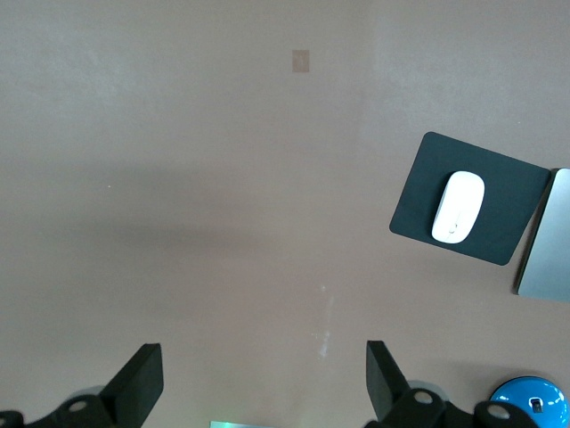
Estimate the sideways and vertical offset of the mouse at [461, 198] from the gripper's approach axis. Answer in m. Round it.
right 0.26 m / up 0.06 m
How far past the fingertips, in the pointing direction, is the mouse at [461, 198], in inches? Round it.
13 in
